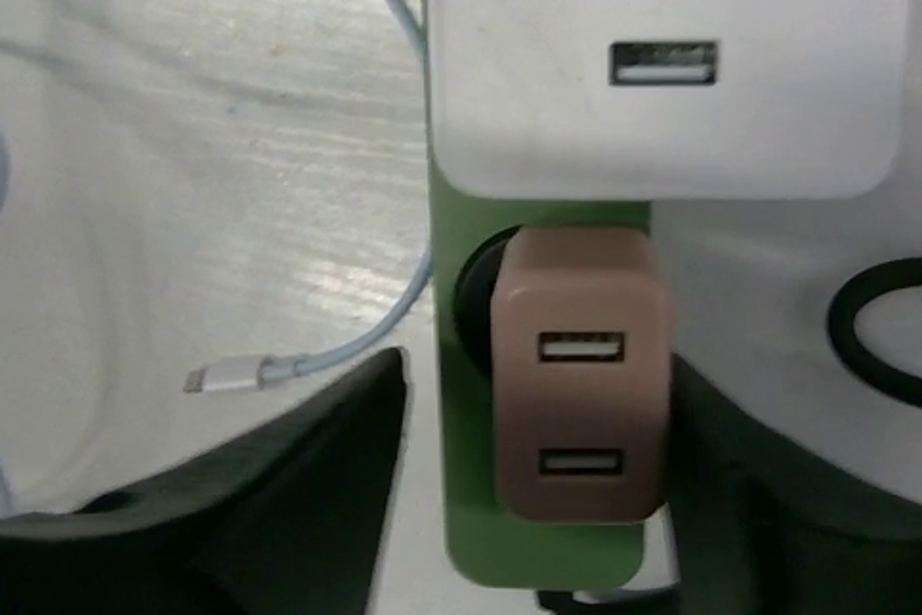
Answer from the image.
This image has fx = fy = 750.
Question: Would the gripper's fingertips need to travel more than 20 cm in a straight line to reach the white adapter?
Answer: no

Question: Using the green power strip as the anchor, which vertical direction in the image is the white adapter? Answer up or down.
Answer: up

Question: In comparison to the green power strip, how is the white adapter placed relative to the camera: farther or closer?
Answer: closer

